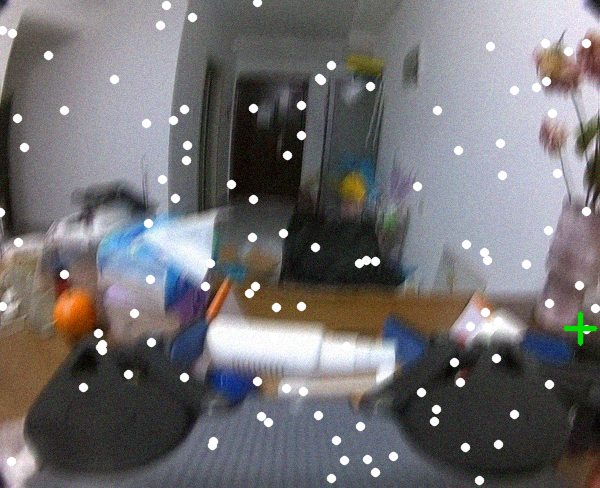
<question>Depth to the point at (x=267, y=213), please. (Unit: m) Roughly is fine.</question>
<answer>3.9 metres</answer>
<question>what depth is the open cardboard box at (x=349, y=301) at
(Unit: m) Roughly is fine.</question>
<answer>0.3 metres</answer>
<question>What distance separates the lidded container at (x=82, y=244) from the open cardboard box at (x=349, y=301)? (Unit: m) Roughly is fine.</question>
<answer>0.3 metres</answer>
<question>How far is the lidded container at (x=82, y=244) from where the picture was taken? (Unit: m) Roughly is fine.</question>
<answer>0.3 metres</answer>
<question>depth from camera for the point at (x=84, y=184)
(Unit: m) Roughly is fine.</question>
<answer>2.2 metres</answer>
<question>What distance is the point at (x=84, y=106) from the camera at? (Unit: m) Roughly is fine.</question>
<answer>1.9 metres</answer>
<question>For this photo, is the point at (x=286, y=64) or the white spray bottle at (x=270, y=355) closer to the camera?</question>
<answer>the white spray bottle at (x=270, y=355)</answer>
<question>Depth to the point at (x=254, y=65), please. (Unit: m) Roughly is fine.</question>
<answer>3.7 metres</answer>
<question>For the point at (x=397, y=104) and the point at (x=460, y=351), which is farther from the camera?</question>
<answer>the point at (x=397, y=104)</answer>
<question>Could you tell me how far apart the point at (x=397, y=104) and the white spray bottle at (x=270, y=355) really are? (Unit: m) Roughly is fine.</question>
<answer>2.5 metres</answer>
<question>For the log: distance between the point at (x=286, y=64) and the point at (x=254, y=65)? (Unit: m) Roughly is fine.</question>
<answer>0.5 metres</answer>
